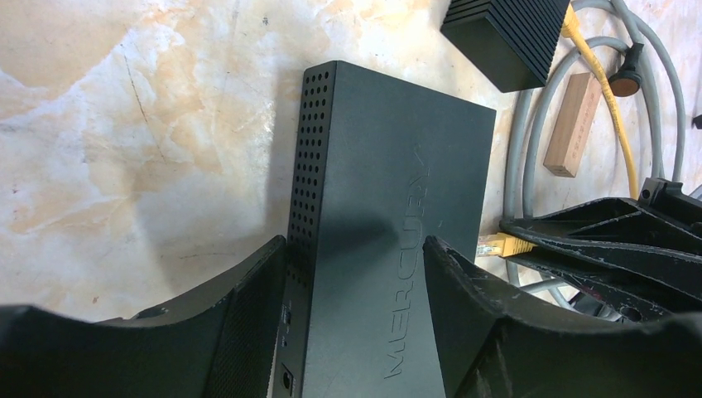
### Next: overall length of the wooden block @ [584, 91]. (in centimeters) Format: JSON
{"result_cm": 7.8}

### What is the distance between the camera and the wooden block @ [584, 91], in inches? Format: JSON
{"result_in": 10.2}

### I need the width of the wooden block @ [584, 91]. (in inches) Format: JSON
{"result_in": 1.0}

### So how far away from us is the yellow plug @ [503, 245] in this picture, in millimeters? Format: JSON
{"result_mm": 224}

